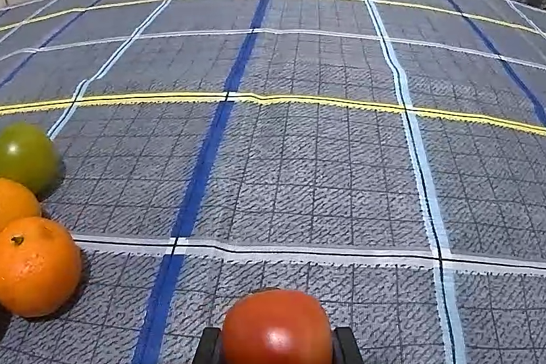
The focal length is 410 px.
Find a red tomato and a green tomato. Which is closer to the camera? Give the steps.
Red tomato: at (276, 338), depth ≈ 10.1 cm
Green tomato: at (20, 153), depth ≈ 15.7 cm
Depths: 10.1 < 15.7
Answer: red tomato
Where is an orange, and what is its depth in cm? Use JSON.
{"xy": [35, 260], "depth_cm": 12.2}
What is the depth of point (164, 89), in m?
0.236
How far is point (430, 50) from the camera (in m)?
0.276
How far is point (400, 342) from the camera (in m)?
0.129
